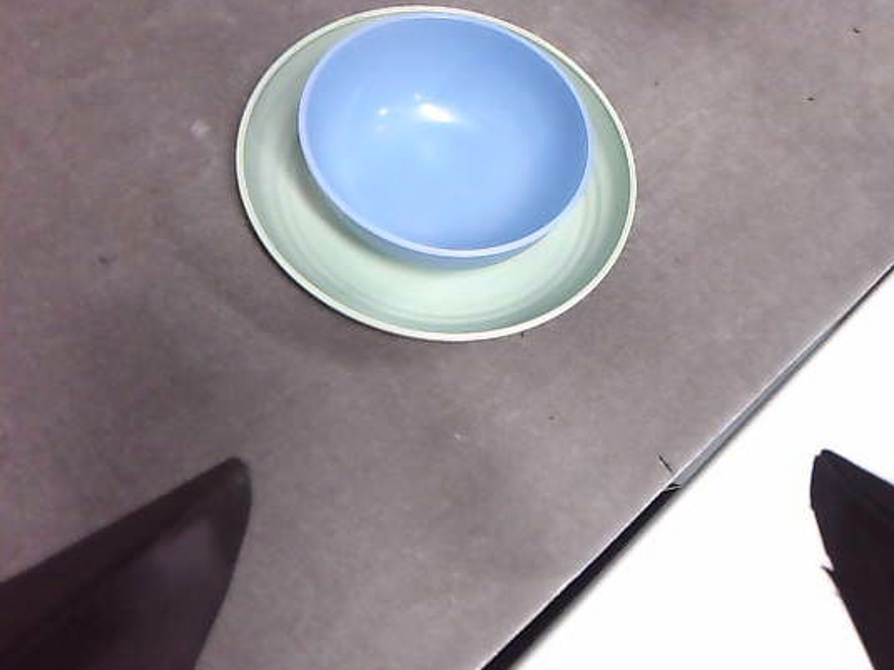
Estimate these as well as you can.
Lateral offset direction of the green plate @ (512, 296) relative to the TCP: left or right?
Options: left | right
left
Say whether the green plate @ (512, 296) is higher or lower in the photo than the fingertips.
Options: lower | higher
higher
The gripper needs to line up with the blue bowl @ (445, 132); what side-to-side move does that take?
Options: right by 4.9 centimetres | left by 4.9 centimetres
left by 4.9 centimetres
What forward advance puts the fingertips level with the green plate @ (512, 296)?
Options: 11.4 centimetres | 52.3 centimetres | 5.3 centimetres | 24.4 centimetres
24.4 centimetres
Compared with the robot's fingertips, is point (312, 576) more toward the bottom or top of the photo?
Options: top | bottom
bottom
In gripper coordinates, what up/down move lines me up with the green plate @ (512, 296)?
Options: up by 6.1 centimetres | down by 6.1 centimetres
down by 6.1 centimetres
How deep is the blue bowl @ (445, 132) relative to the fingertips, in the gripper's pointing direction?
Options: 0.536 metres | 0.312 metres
0.312 metres
